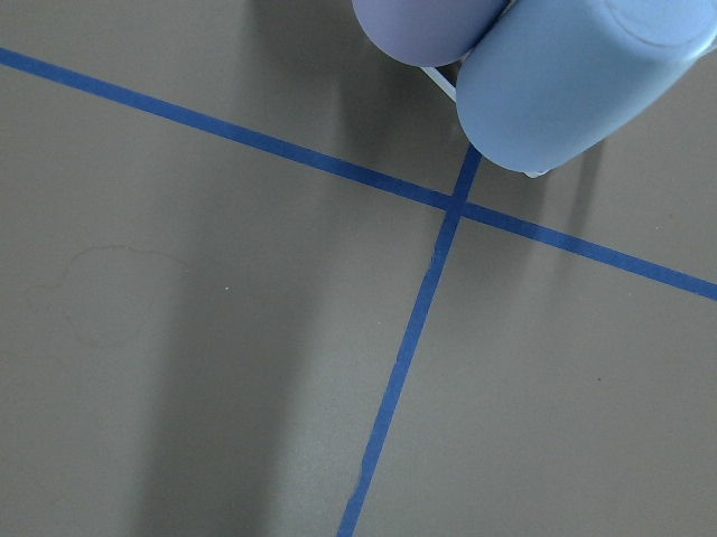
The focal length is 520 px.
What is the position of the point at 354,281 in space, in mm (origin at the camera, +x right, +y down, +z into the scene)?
(-3, 9, 331)

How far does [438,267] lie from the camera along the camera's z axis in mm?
331

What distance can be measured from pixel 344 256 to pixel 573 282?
0.147 meters

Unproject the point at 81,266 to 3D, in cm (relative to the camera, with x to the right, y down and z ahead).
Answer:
(-17.9, 0.0, 33.3)

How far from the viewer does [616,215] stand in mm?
328

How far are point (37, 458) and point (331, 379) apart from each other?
7.93 inches

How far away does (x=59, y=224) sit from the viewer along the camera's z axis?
1.090ft

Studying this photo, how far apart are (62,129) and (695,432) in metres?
0.452

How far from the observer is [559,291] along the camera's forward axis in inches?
13.01

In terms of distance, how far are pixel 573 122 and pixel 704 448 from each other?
0.841 ft

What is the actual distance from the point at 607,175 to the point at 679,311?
0.326 feet

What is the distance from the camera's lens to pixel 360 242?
0.330 metres

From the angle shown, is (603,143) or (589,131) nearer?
(589,131)

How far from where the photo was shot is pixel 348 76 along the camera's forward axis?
326 millimetres

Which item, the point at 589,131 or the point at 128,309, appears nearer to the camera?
the point at 589,131

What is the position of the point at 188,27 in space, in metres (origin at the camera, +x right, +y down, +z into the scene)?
(-0.107, -0.151, 0.326)

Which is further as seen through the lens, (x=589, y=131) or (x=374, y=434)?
(x=374, y=434)

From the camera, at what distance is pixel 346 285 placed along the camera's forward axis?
33.1cm

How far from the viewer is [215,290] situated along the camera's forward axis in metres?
0.333

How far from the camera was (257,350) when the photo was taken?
1.096ft
